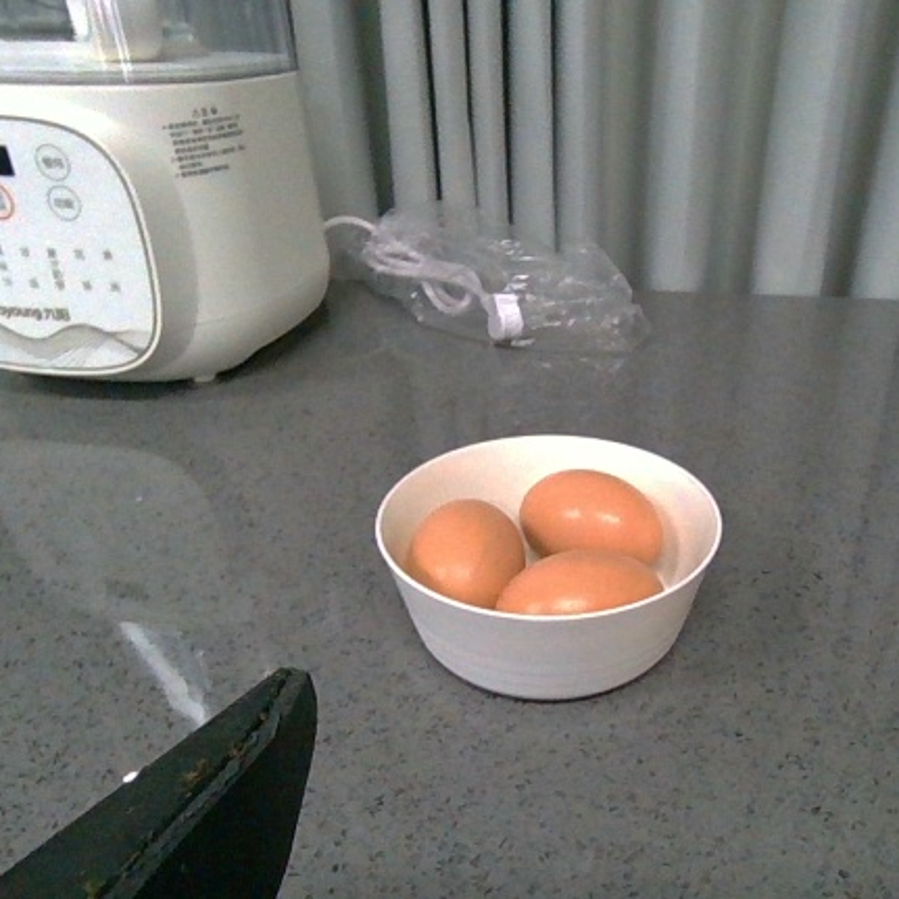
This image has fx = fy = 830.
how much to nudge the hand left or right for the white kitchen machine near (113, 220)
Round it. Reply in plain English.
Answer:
24 cm to the left to line up with the white kitchen machine near (113, 220).
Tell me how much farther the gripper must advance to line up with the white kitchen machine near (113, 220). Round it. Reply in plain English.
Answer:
36 cm along the approach axis.
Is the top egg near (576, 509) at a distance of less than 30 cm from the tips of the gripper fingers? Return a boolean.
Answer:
True
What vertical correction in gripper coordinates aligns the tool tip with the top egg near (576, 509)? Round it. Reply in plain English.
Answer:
The TCP, moving up or down in gripper coordinates to center on the top egg near (576, 509), needs to go 8 cm down.
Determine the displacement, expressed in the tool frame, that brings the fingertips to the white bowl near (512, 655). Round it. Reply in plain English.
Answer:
In the end effector's own frame, reaching the white bowl near (512, 655) takes a move of 3 cm to the left, 9 cm down and 12 cm forward.
